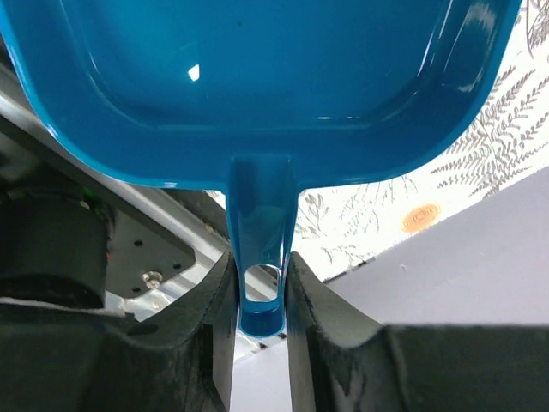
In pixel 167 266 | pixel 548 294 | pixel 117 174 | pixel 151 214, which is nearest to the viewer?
pixel 117 174

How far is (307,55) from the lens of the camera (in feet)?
0.357

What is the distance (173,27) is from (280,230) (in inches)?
2.63

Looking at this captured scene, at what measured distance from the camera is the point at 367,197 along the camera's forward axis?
29.5 centimetres

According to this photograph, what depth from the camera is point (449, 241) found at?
405mm

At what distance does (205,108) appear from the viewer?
0.379ft

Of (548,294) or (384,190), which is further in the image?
(548,294)

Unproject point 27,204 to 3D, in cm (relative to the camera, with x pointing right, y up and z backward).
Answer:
(-11.9, 0.1, -17.4)

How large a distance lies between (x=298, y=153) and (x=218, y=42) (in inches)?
1.54

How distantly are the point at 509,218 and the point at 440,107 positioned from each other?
355mm

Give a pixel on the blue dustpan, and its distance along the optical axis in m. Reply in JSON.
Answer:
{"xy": [256, 86], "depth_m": 0.113}

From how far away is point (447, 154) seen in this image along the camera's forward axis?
28.4 cm

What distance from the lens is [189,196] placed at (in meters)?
0.248

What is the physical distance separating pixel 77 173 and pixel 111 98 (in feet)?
0.345

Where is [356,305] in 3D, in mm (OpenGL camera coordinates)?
(95, -116, -435)

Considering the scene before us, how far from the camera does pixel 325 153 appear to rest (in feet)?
0.361

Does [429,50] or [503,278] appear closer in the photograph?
[429,50]

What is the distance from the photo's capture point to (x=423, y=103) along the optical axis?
0.110 meters
